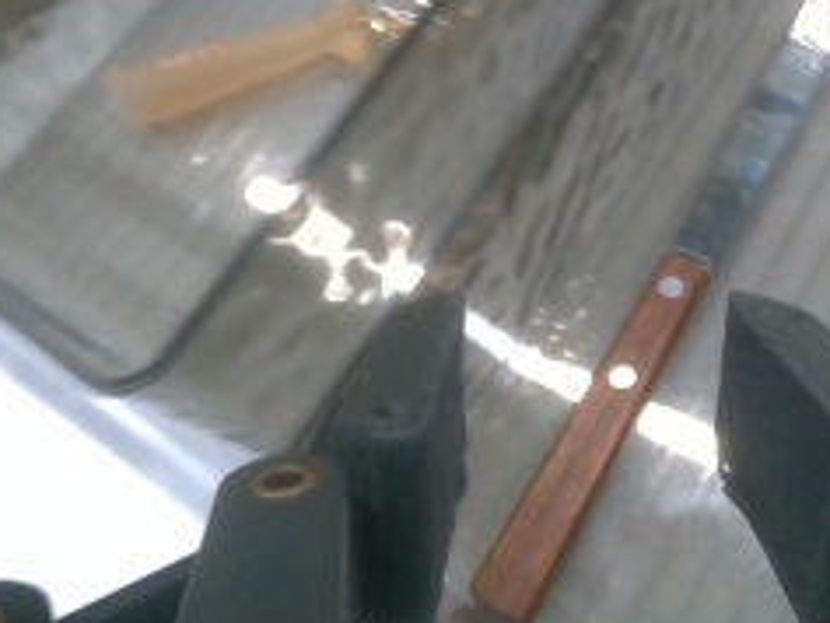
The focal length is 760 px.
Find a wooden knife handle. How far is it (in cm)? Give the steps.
Position in the image: (513, 579)
Edge pixels: (498, 610), (681, 255)
Size in the image = sqrt((681 - 498)**2 + (610 - 255)**2) = 399 px
Physical size ~ 10.1 cm
Depth = focal length * physical size / size in the image = 760 * 10.1 / 399 = 19.2 cm
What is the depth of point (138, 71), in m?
0.233
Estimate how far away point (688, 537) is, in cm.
18.3
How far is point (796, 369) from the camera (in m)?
0.079
